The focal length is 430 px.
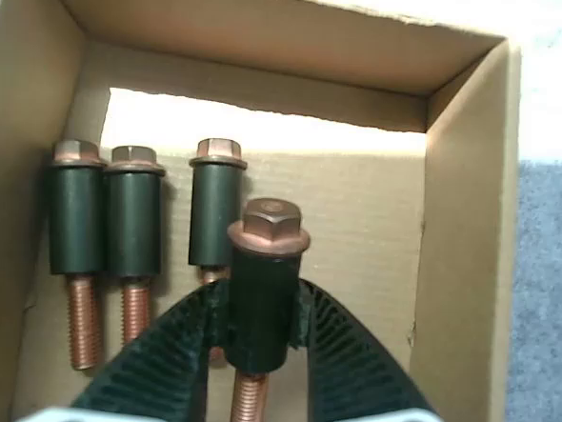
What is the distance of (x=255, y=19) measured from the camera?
141 millimetres

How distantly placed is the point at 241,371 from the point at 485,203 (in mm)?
89

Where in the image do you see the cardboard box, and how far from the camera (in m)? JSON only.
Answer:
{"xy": [463, 220], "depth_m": 0.146}

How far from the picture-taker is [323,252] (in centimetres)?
16.9

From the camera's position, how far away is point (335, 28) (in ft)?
0.46

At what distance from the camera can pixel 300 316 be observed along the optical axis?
11.2 centimetres

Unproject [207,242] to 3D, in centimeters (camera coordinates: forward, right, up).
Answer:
(14.7, -2.5, -1.1)

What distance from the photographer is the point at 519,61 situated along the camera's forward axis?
0.14m

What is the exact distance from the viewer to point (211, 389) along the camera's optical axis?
0.16 metres

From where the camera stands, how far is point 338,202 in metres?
0.17

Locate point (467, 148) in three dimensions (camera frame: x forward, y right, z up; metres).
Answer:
(0.149, 0.065, 0.022)

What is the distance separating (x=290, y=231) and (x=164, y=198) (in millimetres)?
74

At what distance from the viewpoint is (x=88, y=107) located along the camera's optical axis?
0.540 ft

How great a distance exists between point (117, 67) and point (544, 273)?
194mm

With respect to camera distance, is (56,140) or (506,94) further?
(56,140)

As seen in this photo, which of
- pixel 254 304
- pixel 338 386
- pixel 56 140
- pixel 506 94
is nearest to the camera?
pixel 338 386

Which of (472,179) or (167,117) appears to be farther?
(167,117)

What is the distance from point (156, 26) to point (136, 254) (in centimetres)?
8.0
